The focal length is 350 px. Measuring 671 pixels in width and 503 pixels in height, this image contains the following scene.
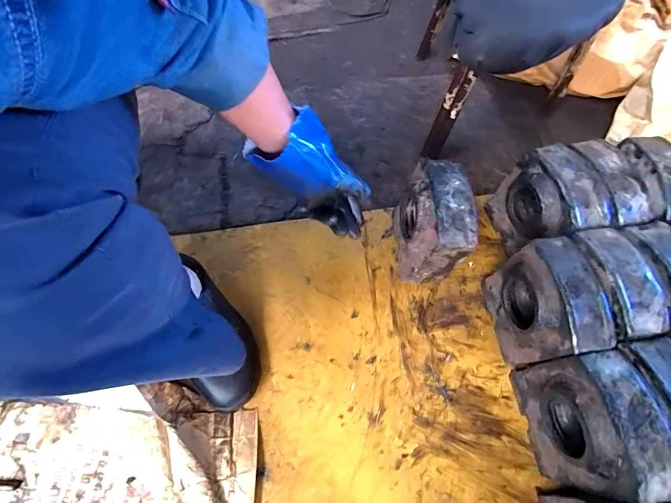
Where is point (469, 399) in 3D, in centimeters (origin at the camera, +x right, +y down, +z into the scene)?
(21.4, 23.6, 55.7)

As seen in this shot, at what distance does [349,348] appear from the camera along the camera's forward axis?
1.923ft

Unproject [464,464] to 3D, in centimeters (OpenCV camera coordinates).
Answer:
(19.2, 31.8, 52.1)

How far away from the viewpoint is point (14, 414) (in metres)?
0.508

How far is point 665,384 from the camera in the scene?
0.408 m

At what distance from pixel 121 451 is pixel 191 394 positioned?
11.1cm

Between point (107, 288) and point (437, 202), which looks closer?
point (107, 288)

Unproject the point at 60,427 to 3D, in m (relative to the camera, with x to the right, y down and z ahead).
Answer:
(-0.405, 0.259, 0.514)

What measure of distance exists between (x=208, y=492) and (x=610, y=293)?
0.592 m

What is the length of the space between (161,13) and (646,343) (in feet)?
1.999

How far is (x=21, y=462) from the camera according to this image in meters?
0.493

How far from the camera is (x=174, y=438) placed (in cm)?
49.9

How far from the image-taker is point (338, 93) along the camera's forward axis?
2.686ft

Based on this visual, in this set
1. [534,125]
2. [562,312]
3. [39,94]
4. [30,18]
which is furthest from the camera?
[534,125]

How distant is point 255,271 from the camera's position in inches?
24.97

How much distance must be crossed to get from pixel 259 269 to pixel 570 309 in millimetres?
478

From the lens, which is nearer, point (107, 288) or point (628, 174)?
point (107, 288)

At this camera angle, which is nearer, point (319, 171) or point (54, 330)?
point (54, 330)

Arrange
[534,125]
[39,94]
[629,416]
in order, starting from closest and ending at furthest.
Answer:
1. [39,94]
2. [629,416]
3. [534,125]

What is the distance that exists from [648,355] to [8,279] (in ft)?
1.988

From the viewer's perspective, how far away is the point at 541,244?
485mm

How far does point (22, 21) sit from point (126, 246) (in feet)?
0.372

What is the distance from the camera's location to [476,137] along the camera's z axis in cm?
78.2
